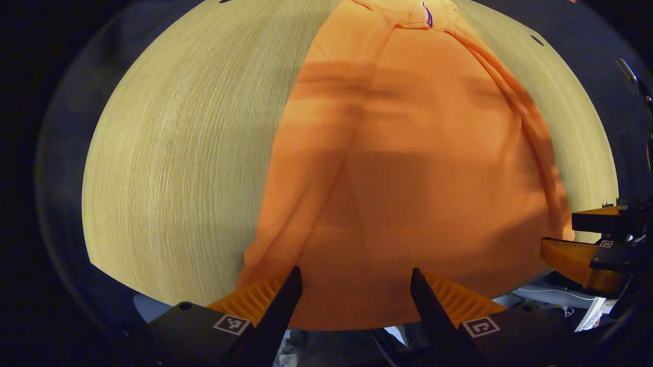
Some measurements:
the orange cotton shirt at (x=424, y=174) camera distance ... 6.2 in
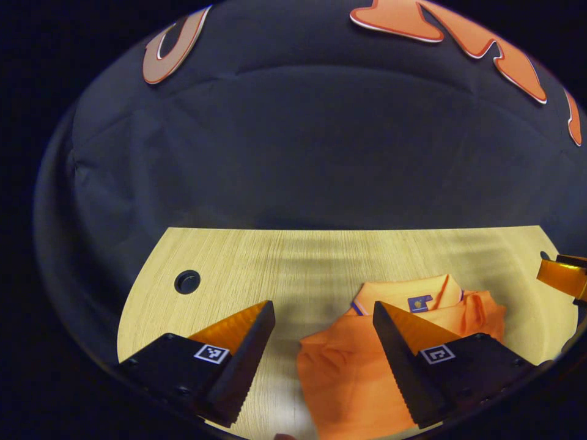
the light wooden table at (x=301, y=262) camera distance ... 12.7 in
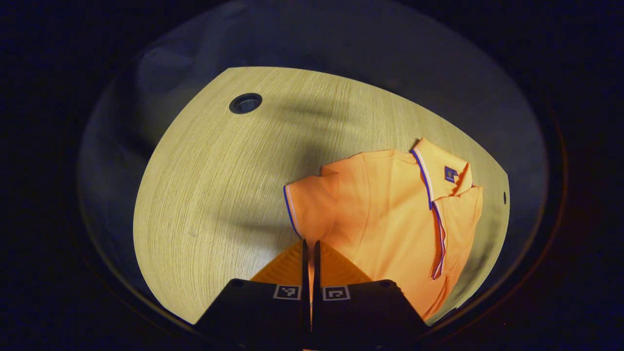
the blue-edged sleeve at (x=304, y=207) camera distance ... 6.3 in
